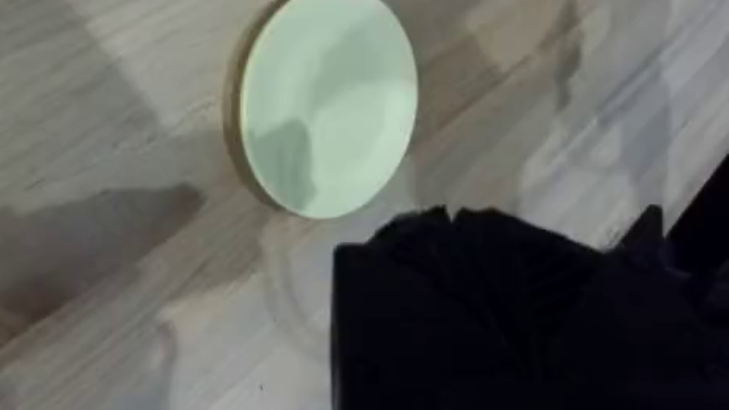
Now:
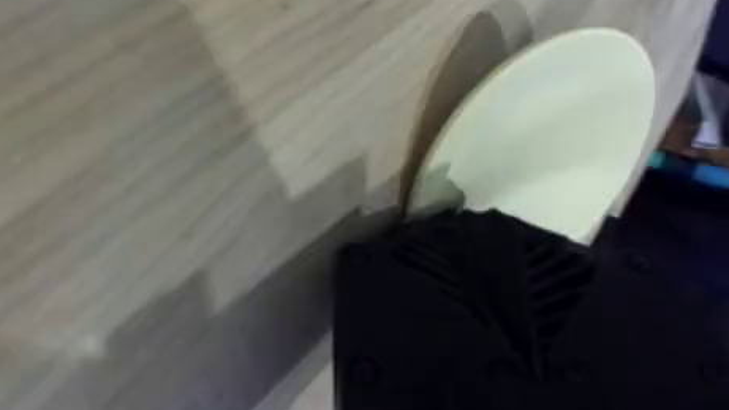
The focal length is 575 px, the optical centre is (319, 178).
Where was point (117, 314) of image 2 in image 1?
[14, 104]
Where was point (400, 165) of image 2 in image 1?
[248, 63]
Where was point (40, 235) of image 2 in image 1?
out of view
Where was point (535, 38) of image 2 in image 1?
out of view
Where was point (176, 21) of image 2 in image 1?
out of view
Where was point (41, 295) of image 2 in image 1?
out of view
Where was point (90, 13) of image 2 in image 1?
out of view
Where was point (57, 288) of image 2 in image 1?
out of view
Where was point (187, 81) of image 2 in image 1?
out of view
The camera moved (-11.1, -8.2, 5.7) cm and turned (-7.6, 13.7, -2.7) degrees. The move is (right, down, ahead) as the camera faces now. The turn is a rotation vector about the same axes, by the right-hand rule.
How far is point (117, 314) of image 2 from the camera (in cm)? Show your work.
Match in image 1: (14, 104)
Lens distortion: small
With the camera's turn undone = (14, 104) rotated by (7.6, -13.7, 2.7) degrees = (-200, -19)
Disparity in y = -19 - 314 = -333 px
Pixels from centre = -19 - 178 = -197 px
Depth = (focal length × move down - pixels from centre × move ahead) / disparity = (575 × (-8.2) - (-197) × 5.7) / (-333) = (-4715 - (-1122.9)) / (-333) = -3592.1 / (-333) = 10.8 cm
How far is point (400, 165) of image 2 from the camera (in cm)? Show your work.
Match in image 1: (248, 63)
Lens distortion: small
With the camera's turn undone = (248, 63) rotated by (7.6, -13.7, 2.7) degrees = (104, -36)
Disparity in x = 104 - 400 = -296 px
Pixels from centre = 104 - 319 = -215 px
Depth = (focal length × move right - pixels from centre × move ahead) / disparity = (575 × (-11.1) - (-215) × 5.7) / (-296) = (-6382.5 - (-1225.5)) / (-296) = -5157 / (-296) = 17.4 cm
